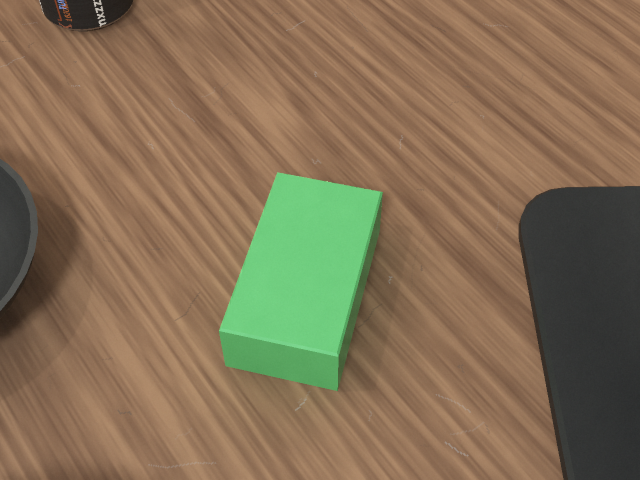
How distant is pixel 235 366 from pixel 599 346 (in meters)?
0.15

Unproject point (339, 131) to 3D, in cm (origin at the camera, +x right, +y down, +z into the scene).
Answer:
(1.0, -5.6, 45.3)

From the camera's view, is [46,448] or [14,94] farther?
[14,94]

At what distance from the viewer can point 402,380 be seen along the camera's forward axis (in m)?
0.37

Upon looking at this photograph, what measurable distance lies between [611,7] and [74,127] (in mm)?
311

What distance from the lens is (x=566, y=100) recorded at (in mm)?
466

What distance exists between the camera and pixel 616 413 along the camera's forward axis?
0.35 metres

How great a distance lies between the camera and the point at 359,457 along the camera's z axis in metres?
0.35

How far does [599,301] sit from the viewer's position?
1.242 ft

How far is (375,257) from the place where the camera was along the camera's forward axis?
0.41m

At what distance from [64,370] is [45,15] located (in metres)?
0.23

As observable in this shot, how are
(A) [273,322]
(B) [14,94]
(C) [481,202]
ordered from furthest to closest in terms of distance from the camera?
(B) [14,94]
(C) [481,202]
(A) [273,322]

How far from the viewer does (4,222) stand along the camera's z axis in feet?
1.31

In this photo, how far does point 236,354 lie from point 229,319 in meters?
0.02

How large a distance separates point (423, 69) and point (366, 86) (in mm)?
34

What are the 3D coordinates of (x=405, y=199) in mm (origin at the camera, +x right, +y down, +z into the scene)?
(41, -20, 426)

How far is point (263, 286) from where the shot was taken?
359 mm

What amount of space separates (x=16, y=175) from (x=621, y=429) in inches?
10.84

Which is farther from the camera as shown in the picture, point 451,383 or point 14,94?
point 14,94

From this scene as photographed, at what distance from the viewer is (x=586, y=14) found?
0.51 meters

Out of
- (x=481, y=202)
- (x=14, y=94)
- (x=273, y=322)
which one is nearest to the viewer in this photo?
(x=273, y=322)

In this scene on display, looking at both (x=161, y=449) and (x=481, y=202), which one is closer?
(x=161, y=449)

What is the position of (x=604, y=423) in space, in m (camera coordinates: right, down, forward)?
(0.111, 0.072, 0.345)
